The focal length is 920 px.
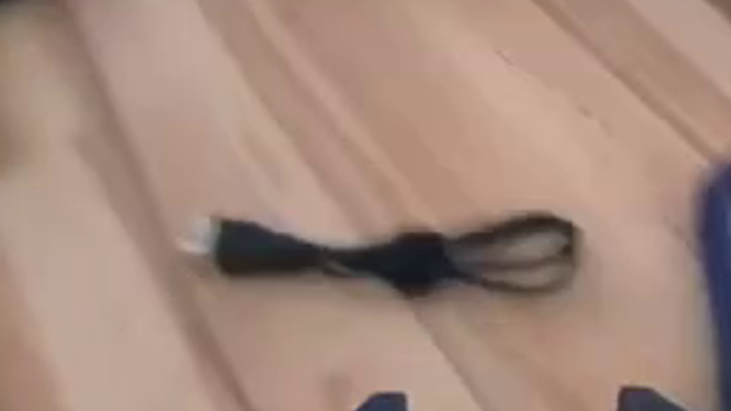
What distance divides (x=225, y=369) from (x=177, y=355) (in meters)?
0.019

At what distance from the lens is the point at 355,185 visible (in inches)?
13.16

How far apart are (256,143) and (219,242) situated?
0.053 metres

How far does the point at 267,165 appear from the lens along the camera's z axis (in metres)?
0.348

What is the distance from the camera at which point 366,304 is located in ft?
0.998

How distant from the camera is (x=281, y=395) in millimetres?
291

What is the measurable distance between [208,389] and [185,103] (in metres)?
0.128

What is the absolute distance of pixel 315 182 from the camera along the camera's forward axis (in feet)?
1.112

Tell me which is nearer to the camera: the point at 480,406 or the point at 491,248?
the point at 480,406

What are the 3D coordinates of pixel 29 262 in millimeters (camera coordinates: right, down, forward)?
(-123, 22, 346)

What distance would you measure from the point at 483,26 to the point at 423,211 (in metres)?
0.090

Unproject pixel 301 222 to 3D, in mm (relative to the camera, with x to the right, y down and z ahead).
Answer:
(-22, 7, 330)

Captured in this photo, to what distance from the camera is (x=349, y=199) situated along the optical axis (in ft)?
1.086

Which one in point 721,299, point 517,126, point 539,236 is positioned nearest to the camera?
point 721,299

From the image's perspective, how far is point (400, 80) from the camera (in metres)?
0.359

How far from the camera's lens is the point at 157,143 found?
36.7 centimetres

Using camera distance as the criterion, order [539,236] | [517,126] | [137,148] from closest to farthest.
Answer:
[539,236] < [517,126] < [137,148]

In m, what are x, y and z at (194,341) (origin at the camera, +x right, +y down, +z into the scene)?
(-0.057, 0.046, 0.310)

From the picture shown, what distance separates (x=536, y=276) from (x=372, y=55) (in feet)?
0.403

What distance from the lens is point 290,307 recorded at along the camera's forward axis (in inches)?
12.21

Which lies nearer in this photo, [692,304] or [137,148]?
[692,304]

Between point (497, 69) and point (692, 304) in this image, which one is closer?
point (692, 304)

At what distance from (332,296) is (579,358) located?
3.33 inches
